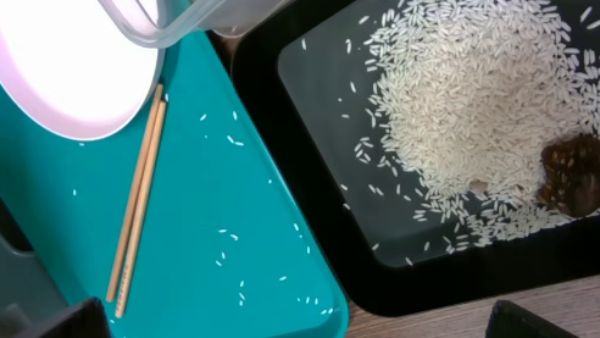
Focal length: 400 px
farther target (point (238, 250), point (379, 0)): Point (238, 250).
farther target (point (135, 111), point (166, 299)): Point (166, 299).
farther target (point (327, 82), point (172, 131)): Point (172, 131).
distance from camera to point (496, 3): 20.0 cm.
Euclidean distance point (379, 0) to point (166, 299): 31.0 cm.
